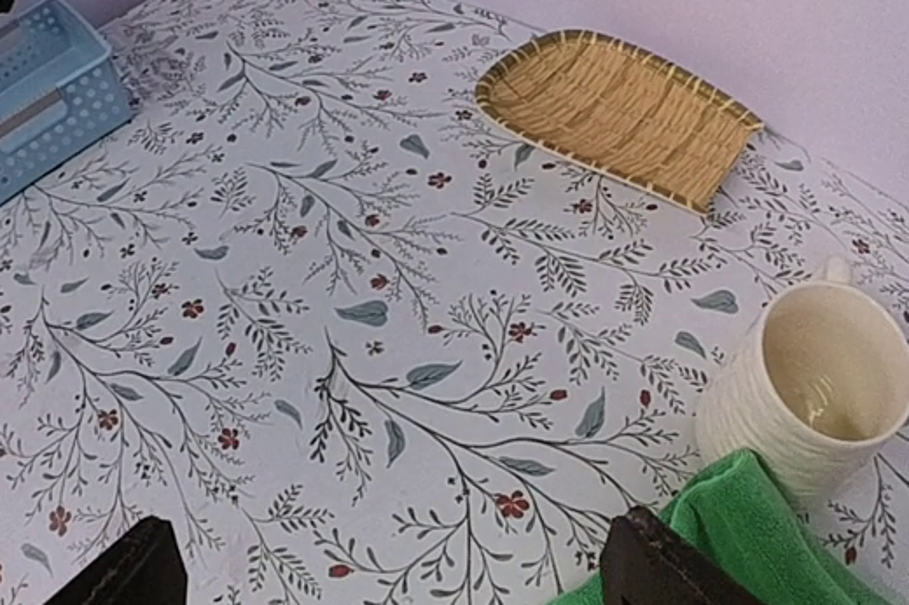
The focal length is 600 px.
Operator: Picture-wise, does getting the green towel near (729, 511) to the basket near (589, 98) require moving it down or up?
Robot: Up
Operator: If the robot picked up the basket near (589, 98) and carried it to the green towel near (729, 511), would that object end up farther from the camera or closer to it than where it started?
Robot: Closer
Operator: For avoiding the basket near (589, 98), which lateral direction is correct for the gripper?
Robot: Left
Operator: Does the green towel near (729, 511) have to shift right or left so it's in the horizontal middle of the photo?
Robot: Left
